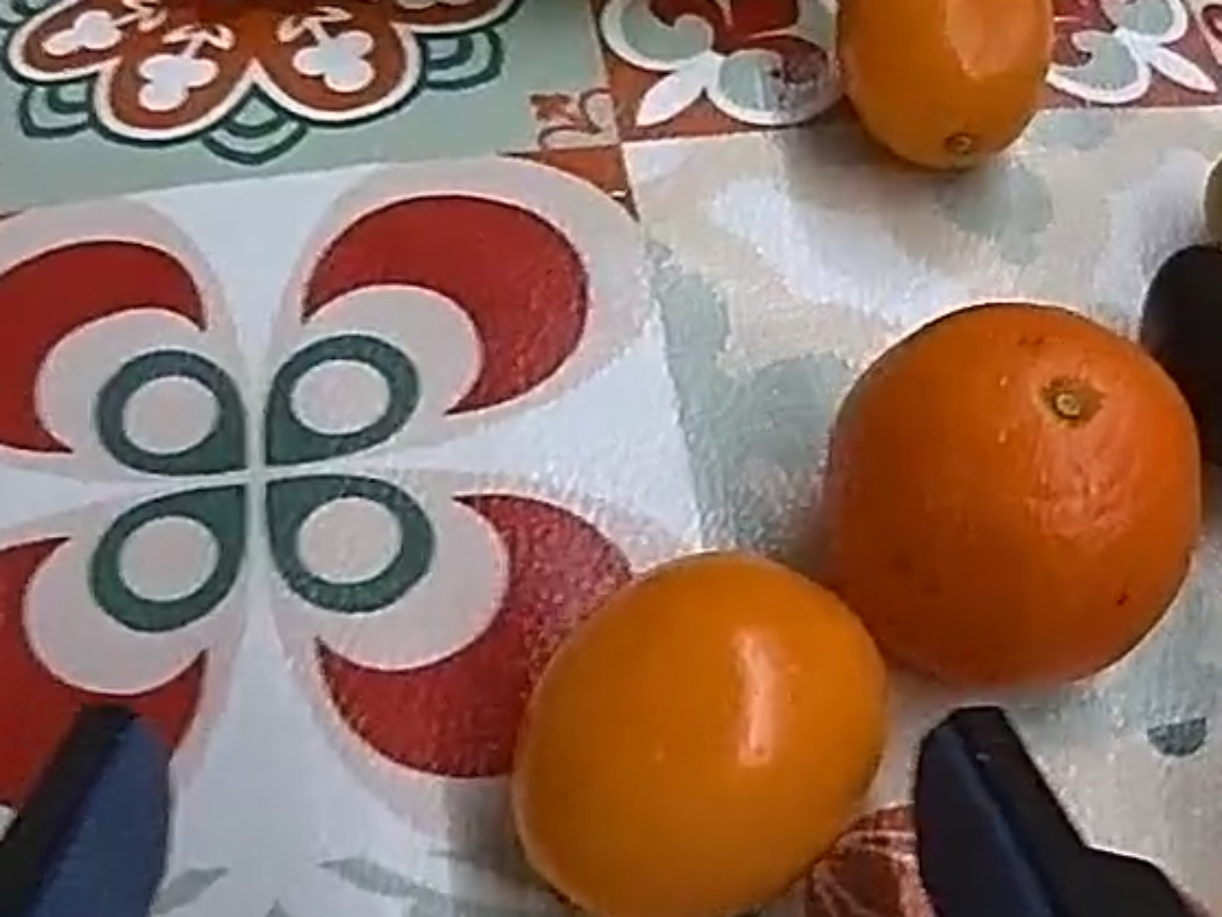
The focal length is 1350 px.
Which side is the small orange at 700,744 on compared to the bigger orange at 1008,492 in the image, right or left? Left.
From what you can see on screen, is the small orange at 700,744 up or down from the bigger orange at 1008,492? Down.
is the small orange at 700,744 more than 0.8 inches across Yes.
